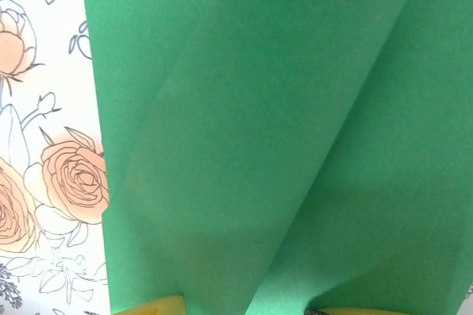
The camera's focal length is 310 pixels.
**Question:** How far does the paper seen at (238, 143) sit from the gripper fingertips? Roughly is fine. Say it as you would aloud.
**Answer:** Five centimetres

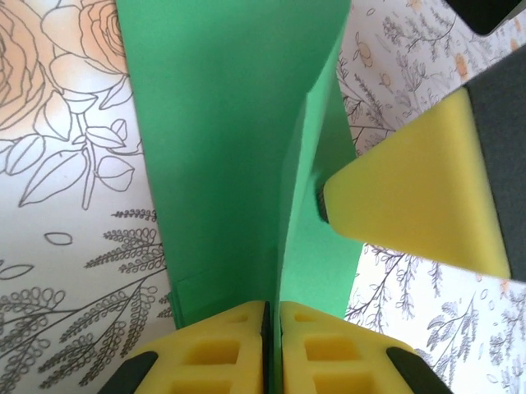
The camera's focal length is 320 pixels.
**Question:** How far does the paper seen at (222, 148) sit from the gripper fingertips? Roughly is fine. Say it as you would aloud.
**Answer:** Five centimetres

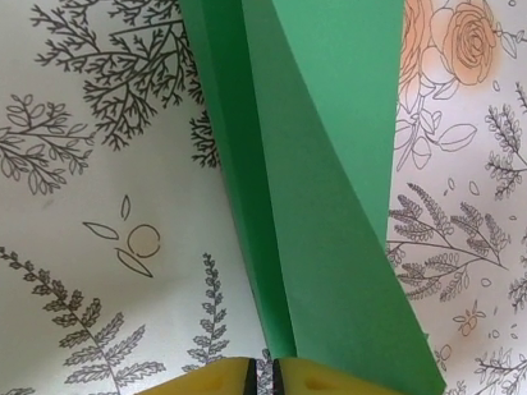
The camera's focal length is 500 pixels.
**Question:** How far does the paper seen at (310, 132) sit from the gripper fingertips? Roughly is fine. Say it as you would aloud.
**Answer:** Five centimetres

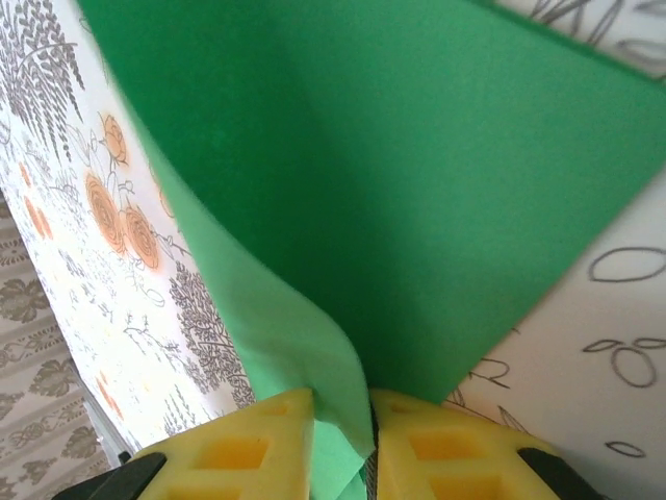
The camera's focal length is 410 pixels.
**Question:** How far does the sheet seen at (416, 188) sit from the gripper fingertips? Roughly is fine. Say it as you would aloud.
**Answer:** Five centimetres

